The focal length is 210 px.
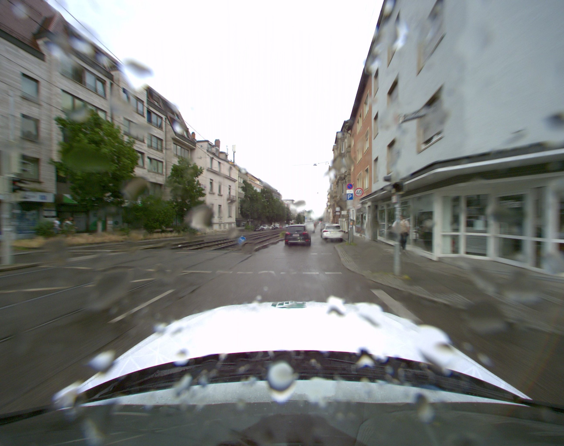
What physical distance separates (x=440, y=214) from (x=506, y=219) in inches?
78.0

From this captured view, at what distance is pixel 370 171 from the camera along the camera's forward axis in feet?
56.5

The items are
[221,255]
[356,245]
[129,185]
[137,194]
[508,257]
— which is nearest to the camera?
[508,257]

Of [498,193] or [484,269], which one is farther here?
[498,193]

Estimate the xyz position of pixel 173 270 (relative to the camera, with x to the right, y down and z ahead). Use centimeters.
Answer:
(-396, 170, 747)

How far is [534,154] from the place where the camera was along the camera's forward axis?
433cm

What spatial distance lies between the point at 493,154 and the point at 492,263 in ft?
10.1

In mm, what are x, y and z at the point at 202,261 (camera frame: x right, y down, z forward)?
(-3605, 1699, 9129)

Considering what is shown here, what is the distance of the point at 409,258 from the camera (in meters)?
7.74

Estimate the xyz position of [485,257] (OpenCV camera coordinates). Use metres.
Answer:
(6.19, 1.10, 6.54)

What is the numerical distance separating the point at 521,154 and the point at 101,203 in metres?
24.1

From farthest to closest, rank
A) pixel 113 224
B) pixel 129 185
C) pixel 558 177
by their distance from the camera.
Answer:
pixel 113 224 → pixel 129 185 → pixel 558 177

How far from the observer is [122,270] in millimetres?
7391

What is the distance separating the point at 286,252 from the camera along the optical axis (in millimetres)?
11339

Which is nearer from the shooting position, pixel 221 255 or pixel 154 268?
pixel 154 268

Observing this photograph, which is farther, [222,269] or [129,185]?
[129,185]

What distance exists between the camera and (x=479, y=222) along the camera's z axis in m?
6.67

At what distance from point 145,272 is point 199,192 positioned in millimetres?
24634

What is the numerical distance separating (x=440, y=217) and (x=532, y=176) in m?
2.57

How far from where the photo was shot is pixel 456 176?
6.09 metres

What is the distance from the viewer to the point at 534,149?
14.0 ft

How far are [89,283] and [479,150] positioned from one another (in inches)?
438

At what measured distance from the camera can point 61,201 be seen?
18.3 m
